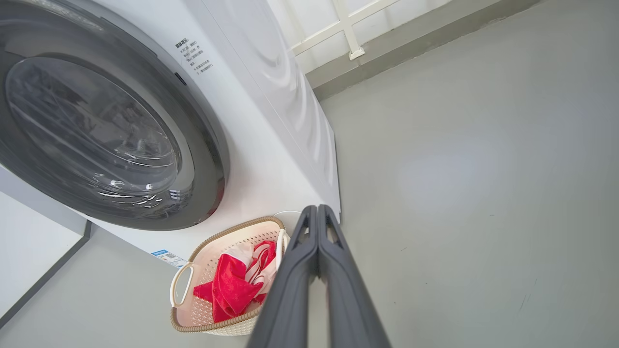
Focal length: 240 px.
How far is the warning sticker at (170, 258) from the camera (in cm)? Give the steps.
Real span: about 9.9 cm
Edge pixels: (156, 251), (183, 265)
Apparent span = sqrt((183 - 156)^2 + (265 - 251)^2) = 30 px
Distance from the camera = focal length * real span / apparent span = 240 * 9.9 / 30 = 79.2 cm
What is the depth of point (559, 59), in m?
0.673
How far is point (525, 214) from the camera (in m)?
0.461
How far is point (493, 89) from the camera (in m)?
0.726
